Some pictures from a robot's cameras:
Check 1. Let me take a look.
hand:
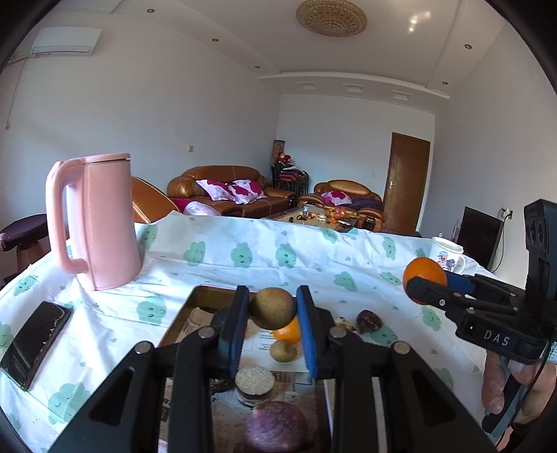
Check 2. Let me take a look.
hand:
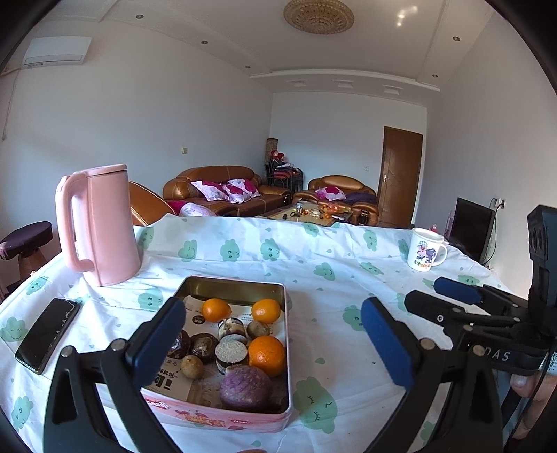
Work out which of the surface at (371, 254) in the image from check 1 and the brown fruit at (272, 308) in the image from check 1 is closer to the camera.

the brown fruit at (272, 308) in the image from check 1

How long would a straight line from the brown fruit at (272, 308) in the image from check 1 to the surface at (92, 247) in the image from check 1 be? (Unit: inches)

around 12.1 inches

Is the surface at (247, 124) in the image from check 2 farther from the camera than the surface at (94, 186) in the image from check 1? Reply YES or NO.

YES

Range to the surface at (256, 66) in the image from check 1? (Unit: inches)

around 117.2 inches

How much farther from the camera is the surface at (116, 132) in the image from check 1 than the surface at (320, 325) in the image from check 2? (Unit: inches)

51.8 inches

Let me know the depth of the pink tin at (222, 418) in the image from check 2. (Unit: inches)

around 4.8 inches

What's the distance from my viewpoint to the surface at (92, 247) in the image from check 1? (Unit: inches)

around 9.5 inches

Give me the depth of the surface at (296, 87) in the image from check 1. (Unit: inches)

around 146.5 inches

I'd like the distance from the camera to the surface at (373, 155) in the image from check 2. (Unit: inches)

around 150.2 inches

